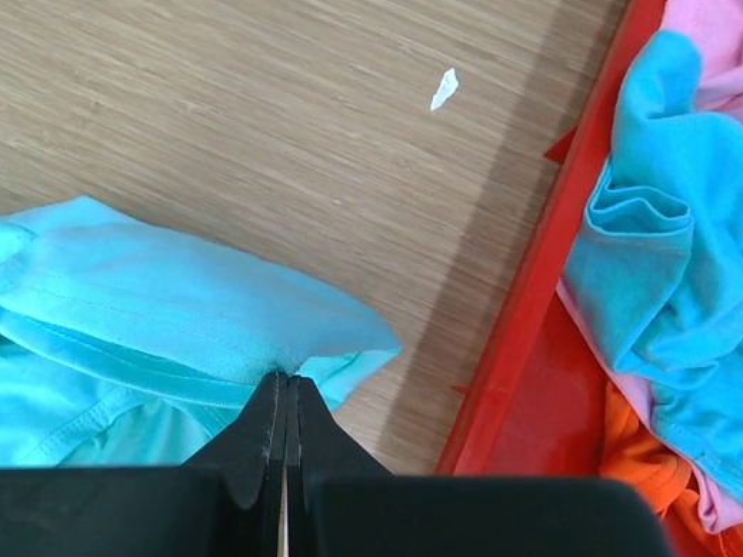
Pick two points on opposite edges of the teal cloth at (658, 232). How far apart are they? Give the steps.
Physical size ≈ 19.0 cm
Edge pixels: (658, 32), (658, 437)
Size in pixels = 437 - 32 = 405 px
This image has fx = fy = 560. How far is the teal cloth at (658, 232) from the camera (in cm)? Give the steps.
Depth = focal length · physical size / size in pixels = 560 · 19.0 / 405 = 26.3 cm
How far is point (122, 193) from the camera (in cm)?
32.1
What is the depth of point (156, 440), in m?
0.297
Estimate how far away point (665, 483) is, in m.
0.265
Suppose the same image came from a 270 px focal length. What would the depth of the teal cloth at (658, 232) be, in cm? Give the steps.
Depth = focal length · physical size / size in pixels = 270 · 19.0 / 405 = 12.7 cm
